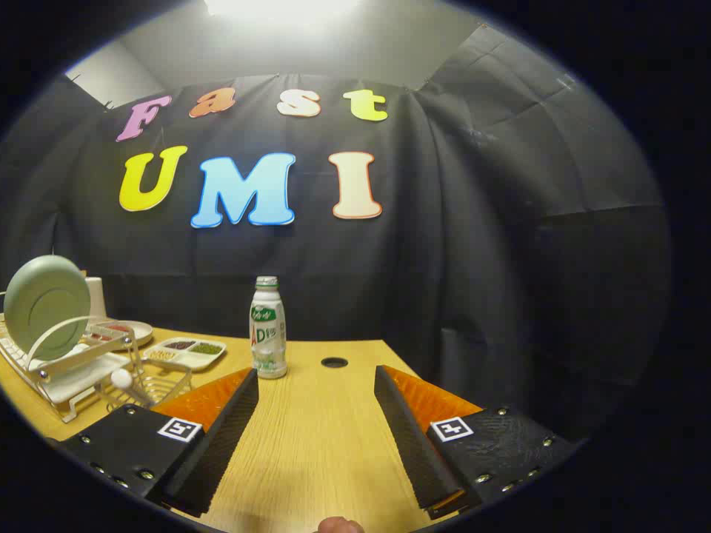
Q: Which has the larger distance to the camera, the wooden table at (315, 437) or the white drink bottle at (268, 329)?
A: white drink bottle
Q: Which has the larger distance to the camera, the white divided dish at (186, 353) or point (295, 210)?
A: point (295, 210)
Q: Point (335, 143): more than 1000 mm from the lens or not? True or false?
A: False
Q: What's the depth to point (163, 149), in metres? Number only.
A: 0.608
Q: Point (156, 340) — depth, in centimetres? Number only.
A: 41.0
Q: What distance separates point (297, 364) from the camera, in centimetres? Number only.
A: 42.7
